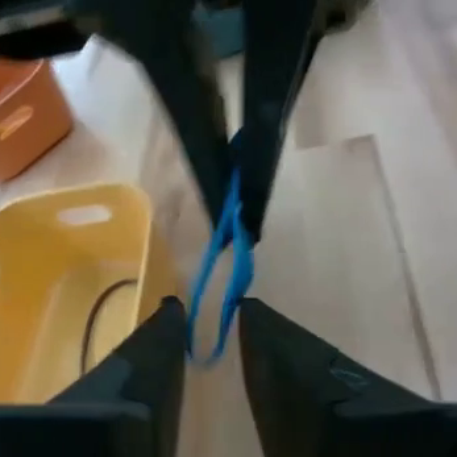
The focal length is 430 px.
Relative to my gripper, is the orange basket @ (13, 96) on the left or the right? Left
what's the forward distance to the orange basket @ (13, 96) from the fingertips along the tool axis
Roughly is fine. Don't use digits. Twenty-two centimetres
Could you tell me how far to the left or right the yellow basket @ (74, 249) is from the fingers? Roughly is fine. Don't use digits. Left: seven centimetres
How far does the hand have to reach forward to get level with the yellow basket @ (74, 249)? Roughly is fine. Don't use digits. Thirteen centimetres
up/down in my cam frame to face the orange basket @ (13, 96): Up
